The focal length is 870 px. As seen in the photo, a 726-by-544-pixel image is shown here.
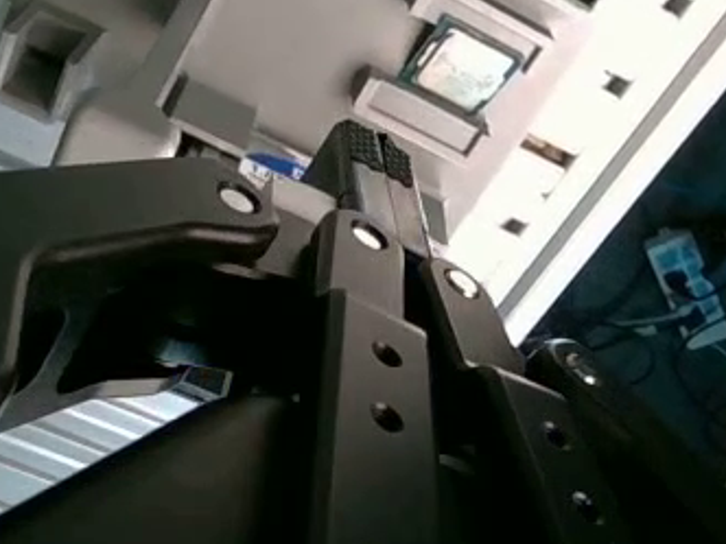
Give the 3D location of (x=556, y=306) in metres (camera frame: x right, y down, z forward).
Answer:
(0.319, 0.057, 1.458)

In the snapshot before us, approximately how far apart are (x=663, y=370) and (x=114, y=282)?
1540 mm

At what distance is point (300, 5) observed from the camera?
34.5 centimetres

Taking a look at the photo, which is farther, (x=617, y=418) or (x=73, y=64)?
(x=73, y=64)

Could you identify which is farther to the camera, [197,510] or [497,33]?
[497,33]

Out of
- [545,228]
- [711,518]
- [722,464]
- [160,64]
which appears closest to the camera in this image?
[711,518]

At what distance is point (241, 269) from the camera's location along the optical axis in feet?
0.364

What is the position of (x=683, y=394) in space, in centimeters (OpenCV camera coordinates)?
(56.2, 21.5, 156.0)

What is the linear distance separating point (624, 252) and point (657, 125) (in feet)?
3.454

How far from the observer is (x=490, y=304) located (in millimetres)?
132

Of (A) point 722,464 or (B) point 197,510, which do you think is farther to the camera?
(A) point 722,464

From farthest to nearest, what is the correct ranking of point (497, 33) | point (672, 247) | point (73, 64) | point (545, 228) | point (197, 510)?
point (672, 247) > point (545, 228) > point (497, 33) > point (73, 64) > point (197, 510)

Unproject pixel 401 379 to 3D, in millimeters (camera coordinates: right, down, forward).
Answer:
(4, 12, 95)

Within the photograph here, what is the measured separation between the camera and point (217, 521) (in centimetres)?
7.4

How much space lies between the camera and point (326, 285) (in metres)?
0.109

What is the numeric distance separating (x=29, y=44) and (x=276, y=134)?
10.9cm

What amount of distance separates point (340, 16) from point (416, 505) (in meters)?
0.297

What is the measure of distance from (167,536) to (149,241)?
1.51 inches

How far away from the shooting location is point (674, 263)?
138.2 cm

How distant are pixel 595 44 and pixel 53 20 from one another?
223 millimetres

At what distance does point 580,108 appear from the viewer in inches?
14.90

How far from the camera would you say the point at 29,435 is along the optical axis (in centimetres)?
49.6

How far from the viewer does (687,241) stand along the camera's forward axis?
136.0 cm
